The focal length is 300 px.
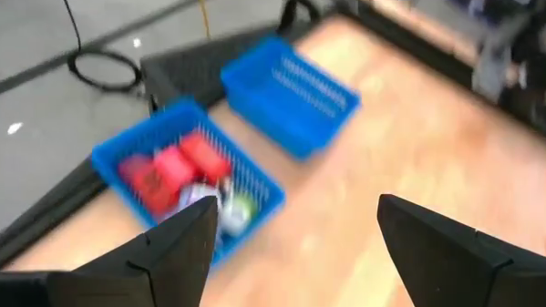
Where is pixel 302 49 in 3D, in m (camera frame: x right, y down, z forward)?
(0.049, -0.175, 0.496)

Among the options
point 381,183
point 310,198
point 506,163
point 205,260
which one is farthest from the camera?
point 506,163

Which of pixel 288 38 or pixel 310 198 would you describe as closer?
pixel 310 198

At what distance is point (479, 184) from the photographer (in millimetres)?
421

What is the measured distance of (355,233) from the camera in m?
0.336

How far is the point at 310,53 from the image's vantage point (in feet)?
1.624

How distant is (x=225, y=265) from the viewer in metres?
0.285

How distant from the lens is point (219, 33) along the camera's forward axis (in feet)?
5.826

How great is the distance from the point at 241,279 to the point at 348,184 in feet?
0.570

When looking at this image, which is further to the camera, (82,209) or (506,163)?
(506,163)

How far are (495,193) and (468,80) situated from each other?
8.87 inches

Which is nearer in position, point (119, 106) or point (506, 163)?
point (506, 163)

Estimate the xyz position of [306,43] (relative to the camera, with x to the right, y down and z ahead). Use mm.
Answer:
(58, -190, 508)

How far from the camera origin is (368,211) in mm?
356

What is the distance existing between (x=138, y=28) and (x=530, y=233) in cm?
185.7

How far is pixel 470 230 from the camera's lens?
0.076m

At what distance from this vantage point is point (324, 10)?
1.763ft

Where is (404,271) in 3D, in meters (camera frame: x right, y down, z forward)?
(0.040, 0.036, 0.090)

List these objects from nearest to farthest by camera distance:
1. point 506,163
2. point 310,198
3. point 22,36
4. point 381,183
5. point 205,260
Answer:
1. point 205,260
2. point 310,198
3. point 381,183
4. point 506,163
5. point 22,36

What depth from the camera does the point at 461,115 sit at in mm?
497

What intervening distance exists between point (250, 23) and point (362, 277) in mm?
1873

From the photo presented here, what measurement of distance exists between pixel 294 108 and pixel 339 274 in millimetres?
222

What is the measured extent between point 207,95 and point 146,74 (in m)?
0.496
